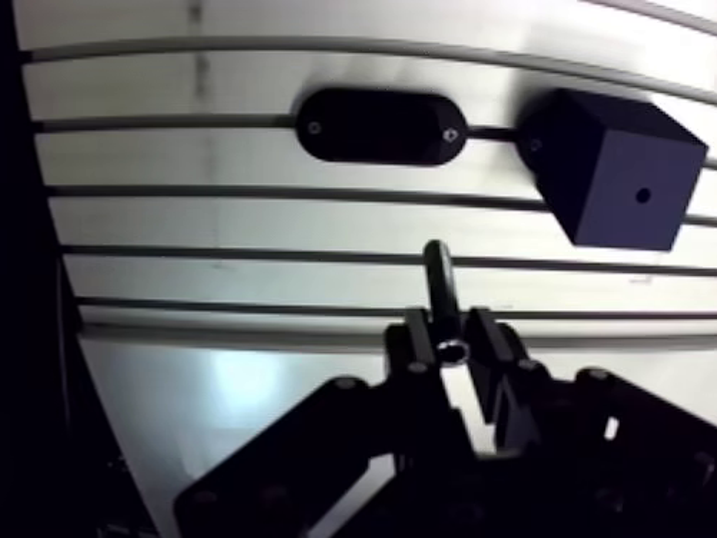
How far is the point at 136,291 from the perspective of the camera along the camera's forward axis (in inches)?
15.69

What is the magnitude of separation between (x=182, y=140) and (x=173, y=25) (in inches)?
3.00

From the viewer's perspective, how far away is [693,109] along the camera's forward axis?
32.2 cm

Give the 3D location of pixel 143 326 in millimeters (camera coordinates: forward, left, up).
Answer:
(420, 174, -47)

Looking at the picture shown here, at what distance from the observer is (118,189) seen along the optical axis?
352 mm

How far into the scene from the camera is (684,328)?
44.8 centimetres

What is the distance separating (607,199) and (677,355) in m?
0.263

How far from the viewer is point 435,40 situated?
299 millimetres

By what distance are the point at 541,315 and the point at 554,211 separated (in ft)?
0.434

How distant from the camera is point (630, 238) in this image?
30.0 cm

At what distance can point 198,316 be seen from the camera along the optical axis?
0.417m

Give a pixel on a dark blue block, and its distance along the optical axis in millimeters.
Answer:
(618, 163), 272 millimeters

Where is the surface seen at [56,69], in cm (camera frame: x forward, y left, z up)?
(29.3, 19.1, 12.7)

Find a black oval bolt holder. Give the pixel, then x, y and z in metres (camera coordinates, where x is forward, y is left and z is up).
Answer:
(378, 126), at (0.313, -0.012, 0.083)

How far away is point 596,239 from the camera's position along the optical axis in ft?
0.984

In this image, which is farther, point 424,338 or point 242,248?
point 242,248

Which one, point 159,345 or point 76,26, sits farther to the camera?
point 159,345

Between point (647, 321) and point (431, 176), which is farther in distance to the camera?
point (647, 321)

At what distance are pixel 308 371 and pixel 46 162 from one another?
258 millimetres
